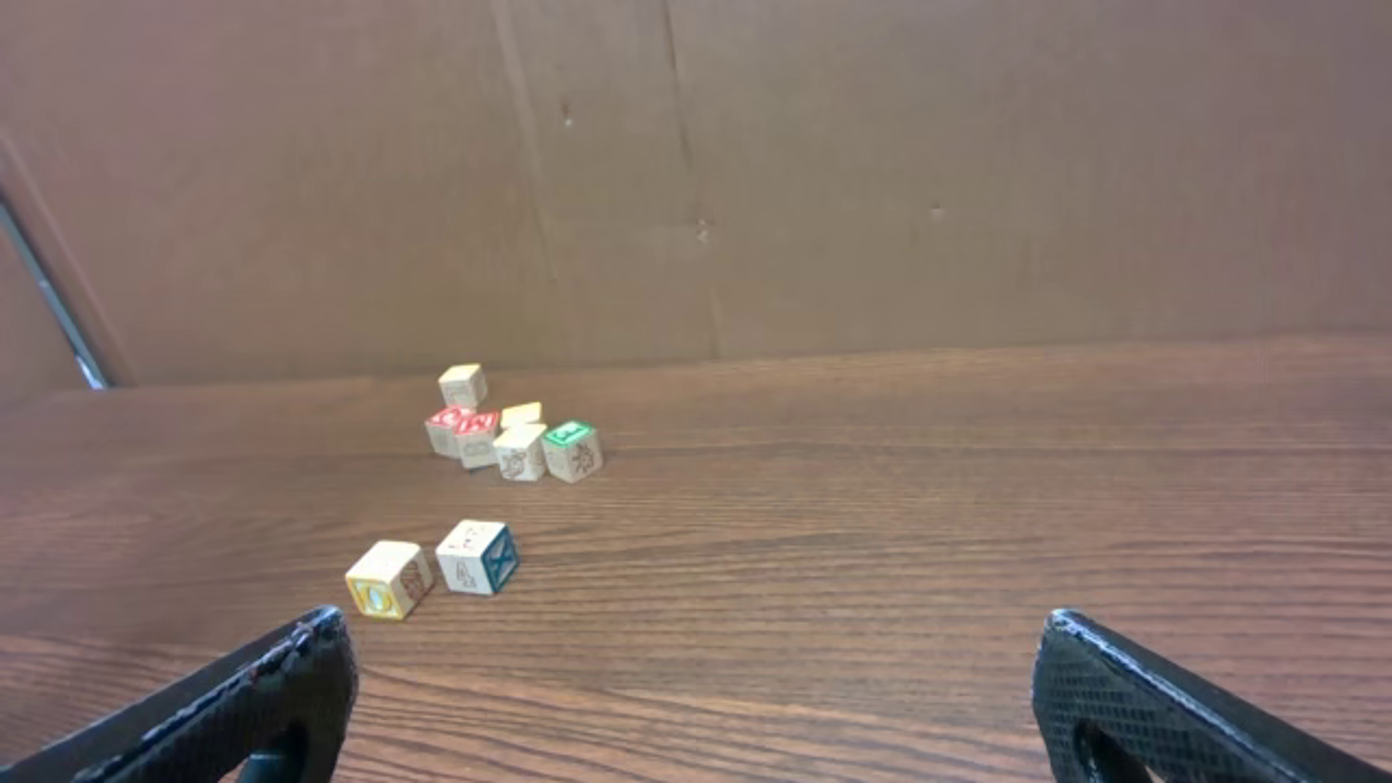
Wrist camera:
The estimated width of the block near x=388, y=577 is 48 millimeters.
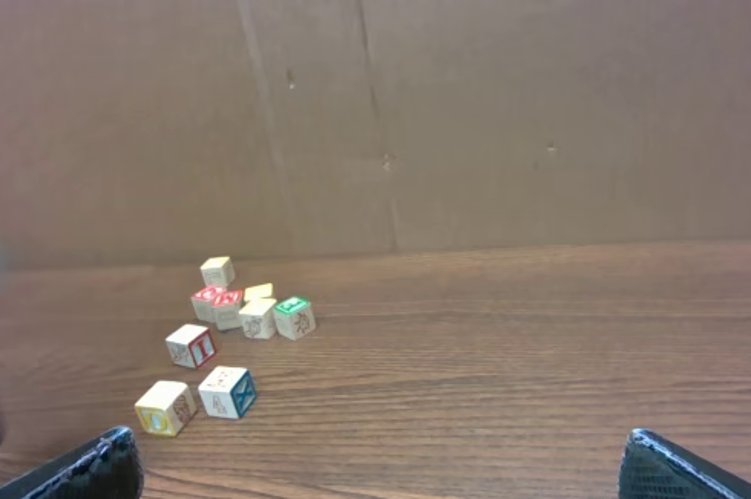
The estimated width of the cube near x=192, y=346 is 45 millimeters.
